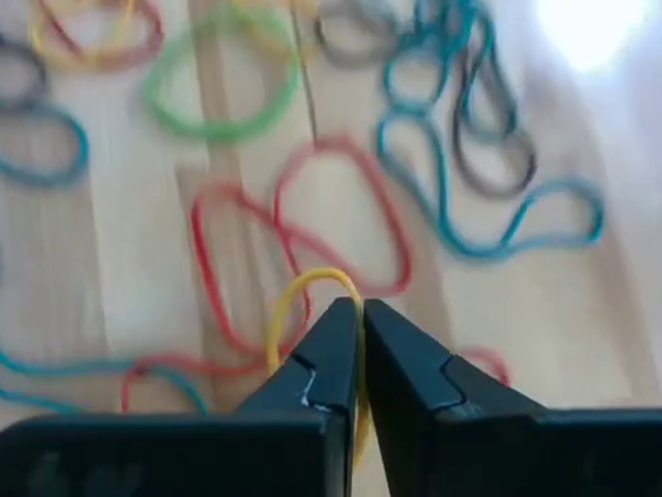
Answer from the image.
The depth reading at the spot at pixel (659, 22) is 25.5 centimetres.
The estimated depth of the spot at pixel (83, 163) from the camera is 16.2 centimetres.
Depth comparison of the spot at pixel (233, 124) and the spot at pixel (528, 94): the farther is the spot at pixel (528, 94).
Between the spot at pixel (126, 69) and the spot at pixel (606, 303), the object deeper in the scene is the spot at pixel (606, 303).
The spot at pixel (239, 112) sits 18.1 centimetres from the camera.
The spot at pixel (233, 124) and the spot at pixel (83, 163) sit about 5.7 centimetres from each other.
